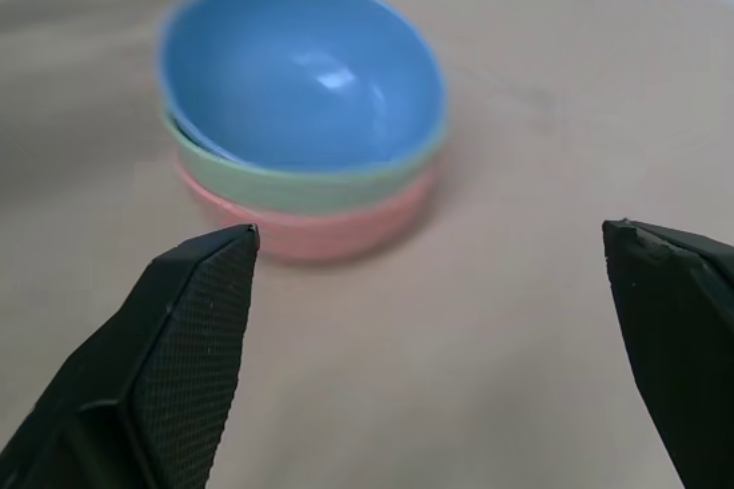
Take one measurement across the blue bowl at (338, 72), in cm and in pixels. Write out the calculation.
Real size ≈ 13.3 cm
Edges: (162, 72), (439, 72)
Size in the image = 439 - 162 = 277 px
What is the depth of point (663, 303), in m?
0.078
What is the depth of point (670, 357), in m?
0.076
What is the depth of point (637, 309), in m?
0.087
